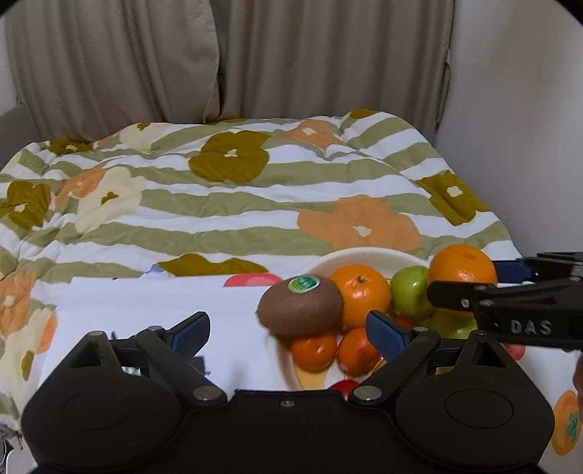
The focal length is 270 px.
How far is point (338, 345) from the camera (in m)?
0.22
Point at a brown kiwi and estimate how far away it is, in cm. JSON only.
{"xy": [302, 310], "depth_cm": 18.8}
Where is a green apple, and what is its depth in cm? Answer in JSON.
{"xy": [410, 300], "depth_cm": 22.1}
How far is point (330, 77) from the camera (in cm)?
100.7
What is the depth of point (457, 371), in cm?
6.3
